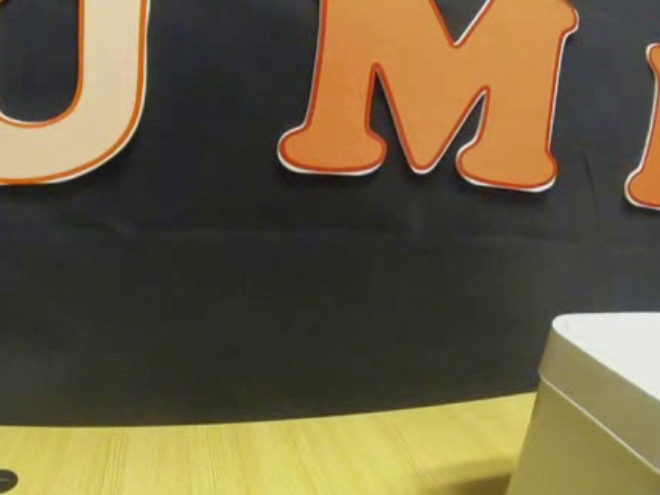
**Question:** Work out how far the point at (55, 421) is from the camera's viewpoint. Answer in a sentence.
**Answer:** The camera is separated from the point at (55, 421) by 0.550 m.

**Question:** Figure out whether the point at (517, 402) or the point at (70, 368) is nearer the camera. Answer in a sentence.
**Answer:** In the depth comparison of the point at (70, 368) and the point at (517, 402), the closer one is the point at (70, 368).

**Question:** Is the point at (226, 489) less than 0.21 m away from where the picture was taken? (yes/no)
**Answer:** No.

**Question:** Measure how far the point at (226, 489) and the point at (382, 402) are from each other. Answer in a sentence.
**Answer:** In the real scene, the point at (226, 489) and the point at (382, 402) are separated by 0.271 m, point to point.

